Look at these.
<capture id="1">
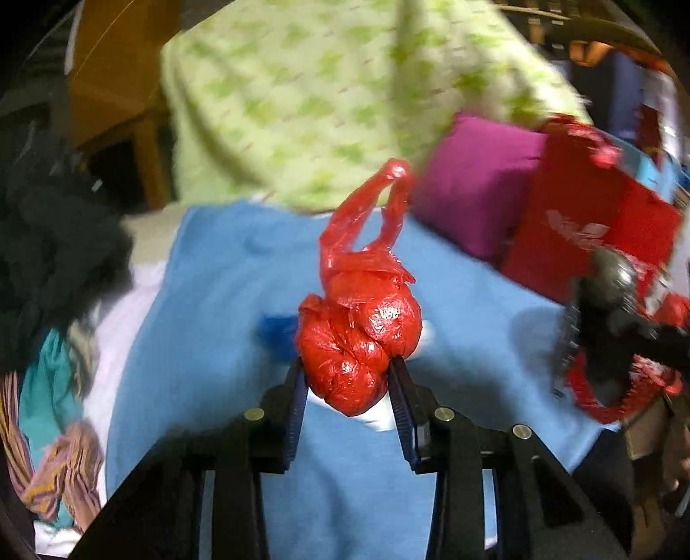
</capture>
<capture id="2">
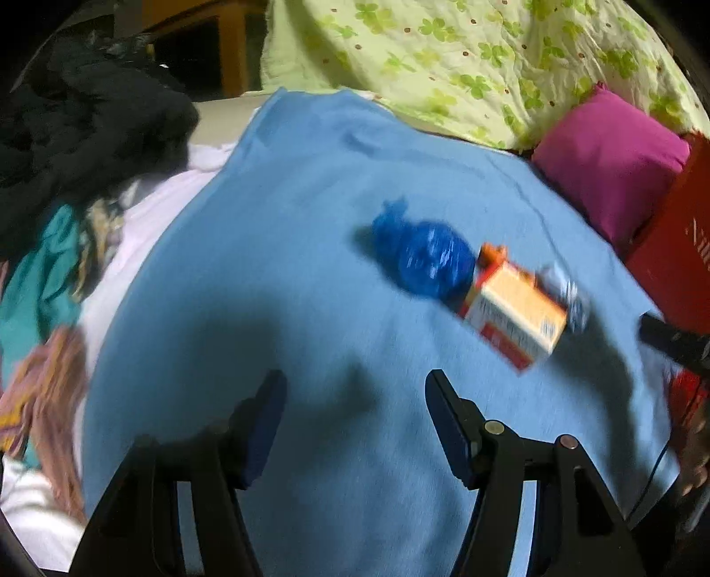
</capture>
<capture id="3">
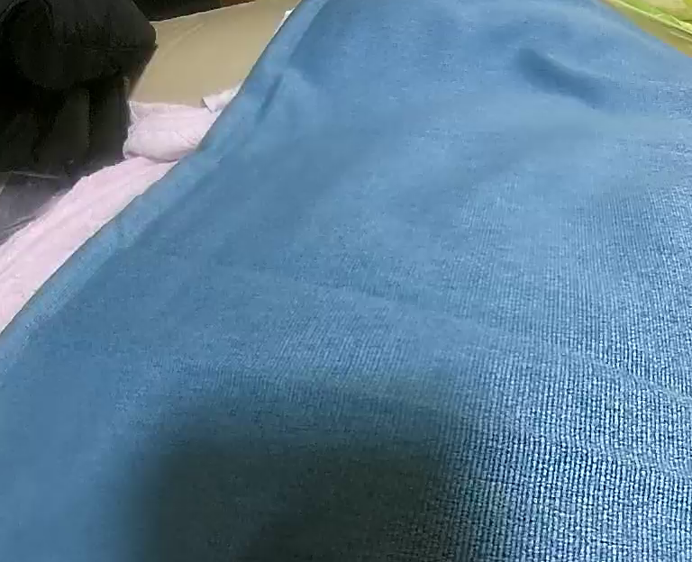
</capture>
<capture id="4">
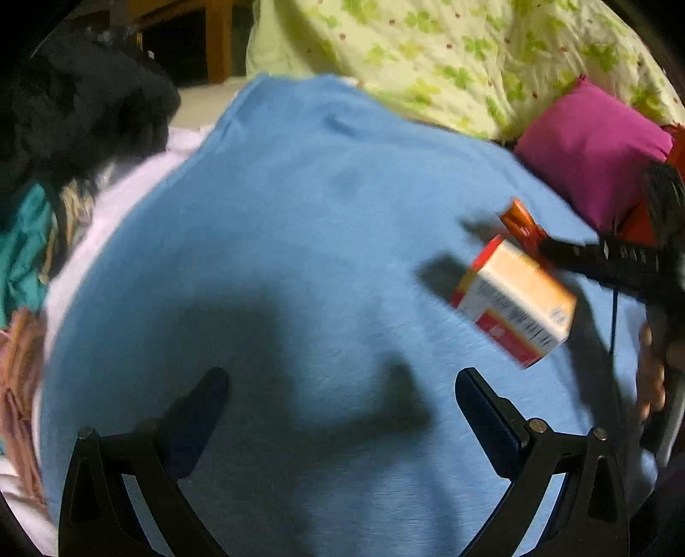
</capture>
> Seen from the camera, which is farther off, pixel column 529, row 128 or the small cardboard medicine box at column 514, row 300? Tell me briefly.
That's pixel column 529, row 128.
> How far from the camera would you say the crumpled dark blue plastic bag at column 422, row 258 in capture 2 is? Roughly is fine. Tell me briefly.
218 mm or so.
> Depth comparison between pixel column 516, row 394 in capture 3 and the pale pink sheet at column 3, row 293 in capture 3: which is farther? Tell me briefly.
The pale pink sheet at column 3, row 293 in capture 3 is the more distant one.
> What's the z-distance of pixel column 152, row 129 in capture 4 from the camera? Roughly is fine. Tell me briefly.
330 mm.
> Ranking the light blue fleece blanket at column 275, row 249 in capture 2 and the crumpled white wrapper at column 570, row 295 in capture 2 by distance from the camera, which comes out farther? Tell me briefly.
I'd go with the light blue fleece blanket.
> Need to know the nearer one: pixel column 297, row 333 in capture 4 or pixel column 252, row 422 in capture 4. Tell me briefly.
Looks like pixel column 252, row 422 in capture 4.
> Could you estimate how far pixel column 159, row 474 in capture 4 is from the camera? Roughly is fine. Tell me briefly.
Depth: 42 mm.
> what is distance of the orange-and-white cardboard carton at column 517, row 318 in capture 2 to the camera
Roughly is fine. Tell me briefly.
Estimated at 175 mm.
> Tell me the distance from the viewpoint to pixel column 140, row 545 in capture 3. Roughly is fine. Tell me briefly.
118 mm, roughly.
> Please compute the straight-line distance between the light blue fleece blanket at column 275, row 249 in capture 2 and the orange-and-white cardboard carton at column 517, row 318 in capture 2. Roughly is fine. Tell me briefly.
Somewhere around 230 mm.
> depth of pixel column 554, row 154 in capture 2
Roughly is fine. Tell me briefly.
It's 435 mm away.
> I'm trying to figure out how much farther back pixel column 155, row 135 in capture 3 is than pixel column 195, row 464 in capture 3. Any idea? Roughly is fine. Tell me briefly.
Estimated 287 mm.
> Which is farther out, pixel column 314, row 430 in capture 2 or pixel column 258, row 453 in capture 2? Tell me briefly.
It's pixel column 314, row 430 in capture 2.
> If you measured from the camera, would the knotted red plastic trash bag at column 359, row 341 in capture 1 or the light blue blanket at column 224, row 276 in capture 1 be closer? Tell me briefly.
Closer: the knotted red plastic trash bag
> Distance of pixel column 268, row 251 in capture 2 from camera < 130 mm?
no
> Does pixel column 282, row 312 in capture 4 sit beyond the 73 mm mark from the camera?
yes
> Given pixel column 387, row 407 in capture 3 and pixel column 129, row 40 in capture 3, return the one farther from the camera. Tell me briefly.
Probably pixel column 129, row 40 in capture 3.
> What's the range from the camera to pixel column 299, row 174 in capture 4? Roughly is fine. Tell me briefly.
The camera is 277 mm from pixel column 299, row 174 in capture 4.
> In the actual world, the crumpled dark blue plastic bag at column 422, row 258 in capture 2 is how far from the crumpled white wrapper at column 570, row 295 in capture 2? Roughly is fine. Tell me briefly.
146 mm
